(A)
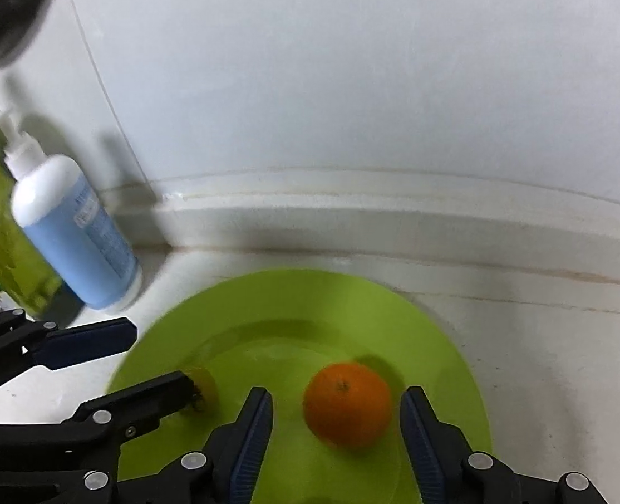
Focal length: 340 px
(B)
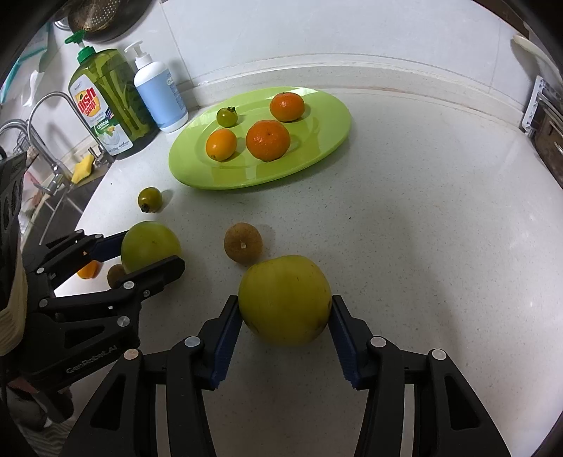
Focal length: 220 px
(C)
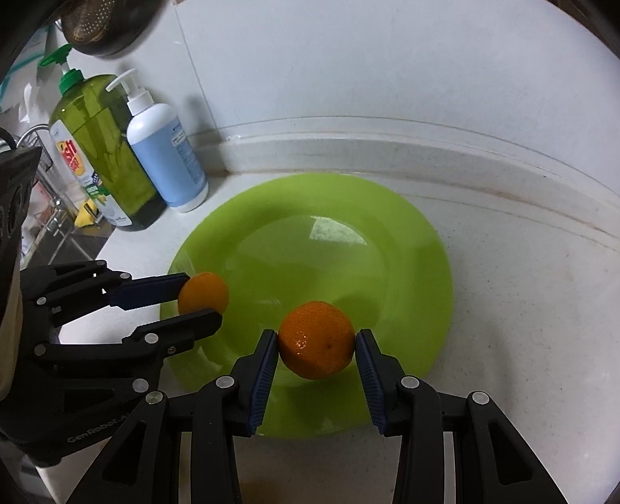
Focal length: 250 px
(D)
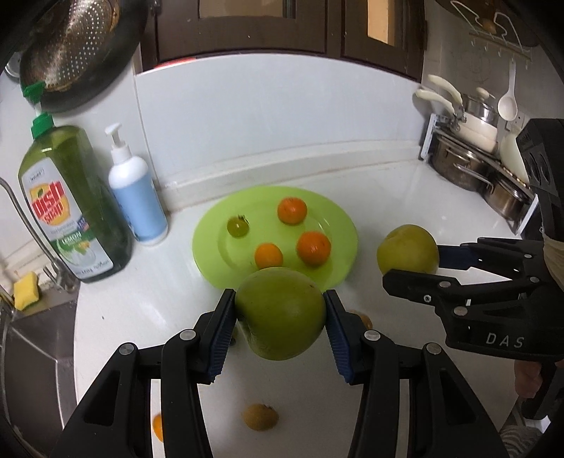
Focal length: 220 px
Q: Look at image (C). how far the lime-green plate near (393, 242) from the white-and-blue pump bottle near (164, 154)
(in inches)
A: about 9.2 in
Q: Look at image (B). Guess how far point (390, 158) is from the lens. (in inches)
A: about 7.5 in
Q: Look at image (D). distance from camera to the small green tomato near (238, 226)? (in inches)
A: about 11.2 in
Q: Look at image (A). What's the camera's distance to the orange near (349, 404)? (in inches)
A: about 5.3 in
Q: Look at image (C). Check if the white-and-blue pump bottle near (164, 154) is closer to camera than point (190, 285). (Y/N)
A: N
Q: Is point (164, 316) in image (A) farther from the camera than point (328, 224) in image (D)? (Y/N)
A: N
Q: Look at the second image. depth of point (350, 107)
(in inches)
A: about 9.8 in
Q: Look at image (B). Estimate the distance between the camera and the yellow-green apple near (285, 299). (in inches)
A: about 3.7 in
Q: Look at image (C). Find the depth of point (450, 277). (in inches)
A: about 5.6 in
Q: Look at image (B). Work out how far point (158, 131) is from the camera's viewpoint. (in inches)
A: about 12.6 in
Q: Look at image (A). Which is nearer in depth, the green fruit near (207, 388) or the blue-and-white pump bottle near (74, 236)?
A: the green fruit
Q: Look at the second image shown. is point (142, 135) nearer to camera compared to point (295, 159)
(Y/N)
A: N
